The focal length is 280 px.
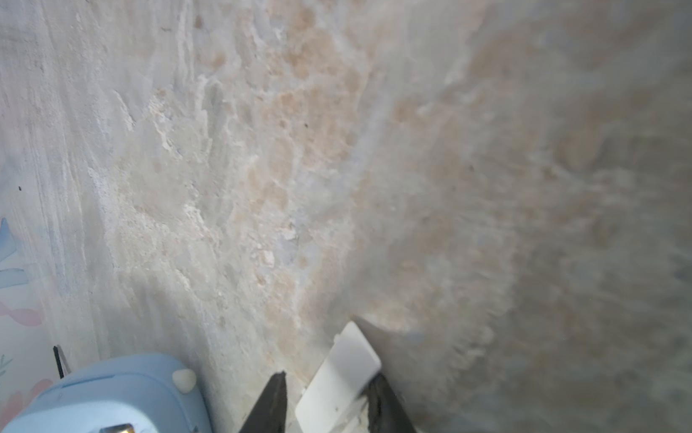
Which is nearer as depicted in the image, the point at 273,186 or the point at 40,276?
the point at 273,186

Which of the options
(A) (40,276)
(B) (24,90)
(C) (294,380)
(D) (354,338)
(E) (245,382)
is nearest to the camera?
(D) (354,338)

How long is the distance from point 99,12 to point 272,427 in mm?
206

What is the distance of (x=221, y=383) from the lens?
0.498ft

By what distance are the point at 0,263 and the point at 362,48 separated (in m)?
0.712

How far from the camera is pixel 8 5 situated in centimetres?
23.0

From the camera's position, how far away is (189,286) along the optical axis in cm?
15.2

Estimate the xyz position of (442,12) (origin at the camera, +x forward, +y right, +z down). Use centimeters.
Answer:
(6.8, 2.2, -4.3)

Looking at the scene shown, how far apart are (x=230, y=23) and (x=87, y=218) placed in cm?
21.7

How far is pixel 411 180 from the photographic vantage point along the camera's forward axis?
0.256 ft

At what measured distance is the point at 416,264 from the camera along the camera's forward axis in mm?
81

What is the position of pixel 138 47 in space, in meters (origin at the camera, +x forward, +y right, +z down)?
(0.136, -0.101, -0.076)

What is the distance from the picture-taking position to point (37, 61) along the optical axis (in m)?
0.216

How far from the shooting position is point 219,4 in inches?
4.07

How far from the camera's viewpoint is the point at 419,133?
75 mm

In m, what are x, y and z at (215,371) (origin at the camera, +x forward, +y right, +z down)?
(0.153, -0.074, 0.081)

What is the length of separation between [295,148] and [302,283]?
0.151 ft

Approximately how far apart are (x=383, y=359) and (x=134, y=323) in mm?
211

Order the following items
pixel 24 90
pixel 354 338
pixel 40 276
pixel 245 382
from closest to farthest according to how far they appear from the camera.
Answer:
pixel 354 338 < pixel 245 382 < pixel 24 90 < pixel 40 276

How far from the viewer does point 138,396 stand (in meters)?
0.129

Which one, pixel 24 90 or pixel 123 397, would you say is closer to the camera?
pixel 123 397

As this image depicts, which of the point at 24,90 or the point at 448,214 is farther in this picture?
the point at 24,90

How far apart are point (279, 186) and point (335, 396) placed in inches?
2.92
